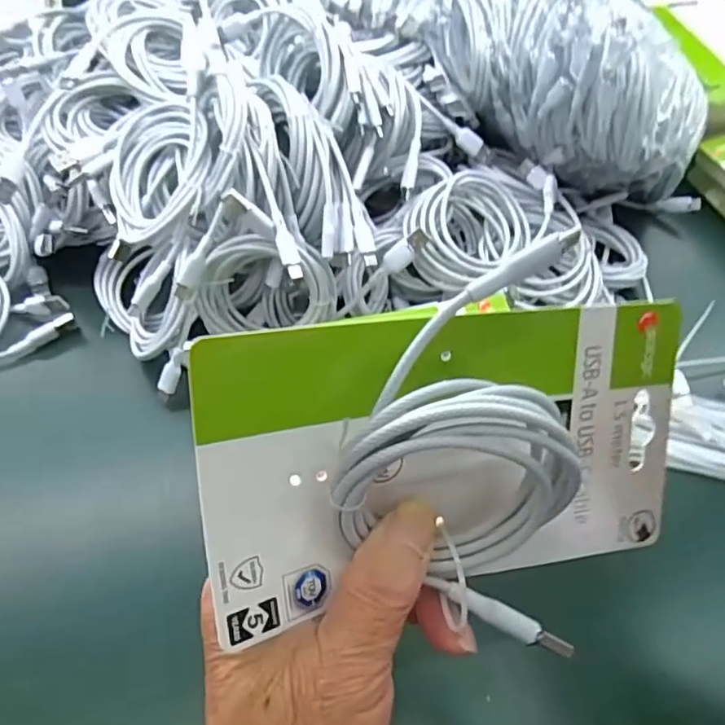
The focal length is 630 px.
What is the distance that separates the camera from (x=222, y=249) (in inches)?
14.92

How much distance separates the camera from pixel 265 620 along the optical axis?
201 millimetres

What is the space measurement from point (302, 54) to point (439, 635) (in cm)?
38.2

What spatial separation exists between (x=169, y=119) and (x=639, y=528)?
1.203 ft

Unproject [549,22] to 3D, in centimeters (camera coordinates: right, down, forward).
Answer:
(11.9, -21.7, 40.0)

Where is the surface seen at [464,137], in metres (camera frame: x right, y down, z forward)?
(0.077, -0.169, 0.469)

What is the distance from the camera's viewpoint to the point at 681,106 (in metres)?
0.444

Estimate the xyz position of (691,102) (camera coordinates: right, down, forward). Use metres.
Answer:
(0.235, -0.186, 0.449)

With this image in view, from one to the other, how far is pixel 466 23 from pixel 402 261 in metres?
0.187

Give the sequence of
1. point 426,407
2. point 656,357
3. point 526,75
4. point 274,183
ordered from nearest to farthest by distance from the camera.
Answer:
point 426,407, point 656,357, point 274,183, point 526,75

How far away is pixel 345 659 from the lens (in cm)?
19.0

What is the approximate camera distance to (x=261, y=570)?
200 mm

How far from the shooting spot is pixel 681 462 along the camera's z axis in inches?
15.58

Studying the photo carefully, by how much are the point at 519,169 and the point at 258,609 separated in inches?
15.88

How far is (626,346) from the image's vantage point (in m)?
0.232

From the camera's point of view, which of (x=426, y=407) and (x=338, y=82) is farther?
(x=338, y=82)

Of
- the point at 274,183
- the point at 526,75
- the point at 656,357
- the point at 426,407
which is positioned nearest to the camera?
the point at 426,407

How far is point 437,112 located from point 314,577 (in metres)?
0.367

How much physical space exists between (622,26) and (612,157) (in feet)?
0.269

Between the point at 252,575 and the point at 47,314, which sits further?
the point at 47,314

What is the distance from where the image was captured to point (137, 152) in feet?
1.335

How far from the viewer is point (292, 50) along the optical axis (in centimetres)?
43.4

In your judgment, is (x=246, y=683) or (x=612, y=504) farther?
(x=612, y=504)
